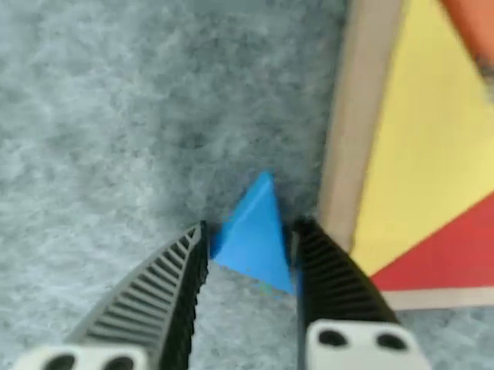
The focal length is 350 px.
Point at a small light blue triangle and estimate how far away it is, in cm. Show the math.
Location: (255, 235)
Opposite edges: (211, 248), (283, 232)
Span in pixels = sqrt((283 - 211)^2 + (248 - 232)^2) = 74 px
True span: about 2.5 cm
Depth = focal length * true span / span in pixels = 350 * 2.5 / 74 = 11.8 cm
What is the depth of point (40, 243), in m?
0.113
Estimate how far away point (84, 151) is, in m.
0.100
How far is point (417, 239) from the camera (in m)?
0.120
